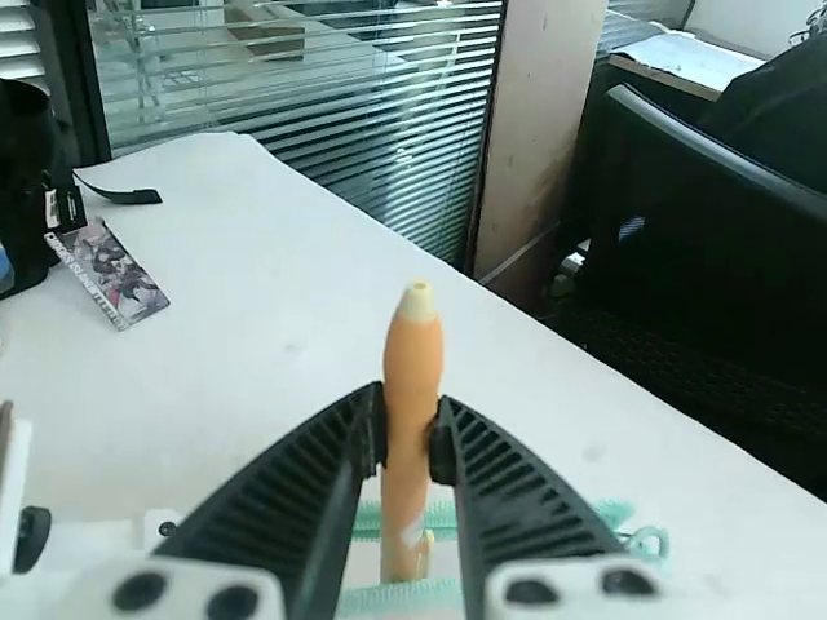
Estimate the camera's range to the printed card.
1) 49.5cm 2) 75.8cm 3) 32.4cm 4) 21.2cm
1) 49.5cm
Measure the printed card for me, longest side.
1) 6.0cm 2) 9.4cm
2) 9.4cm
To grasp the printed card, what opening width is needed?
1) 1.8cm 2) 4.7cm 3) 2.9cm
2) 4.7cm
